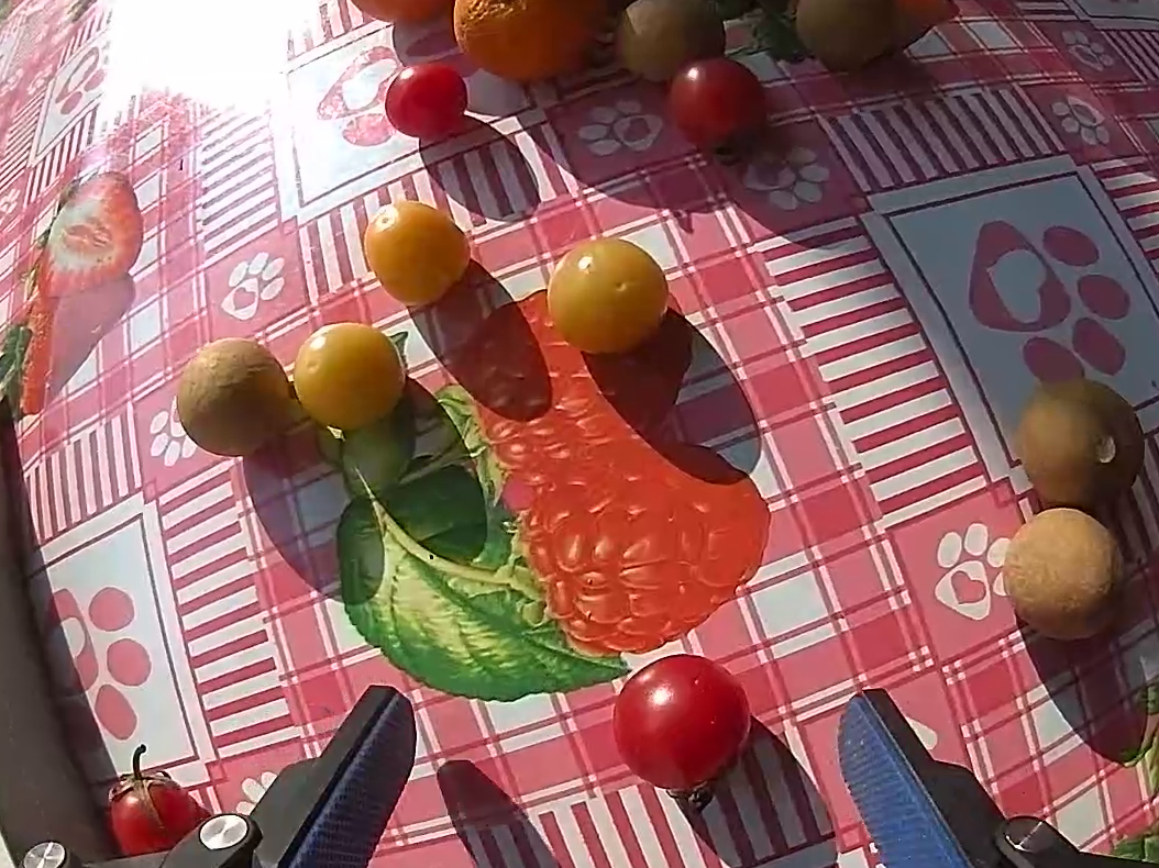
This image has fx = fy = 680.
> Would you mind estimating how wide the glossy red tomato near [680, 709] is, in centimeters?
2 cm.
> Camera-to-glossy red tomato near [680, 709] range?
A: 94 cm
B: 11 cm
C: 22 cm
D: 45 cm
B
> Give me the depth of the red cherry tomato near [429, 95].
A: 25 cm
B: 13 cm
B
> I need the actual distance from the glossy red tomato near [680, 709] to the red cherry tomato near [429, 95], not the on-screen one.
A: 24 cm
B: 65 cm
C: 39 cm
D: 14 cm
D
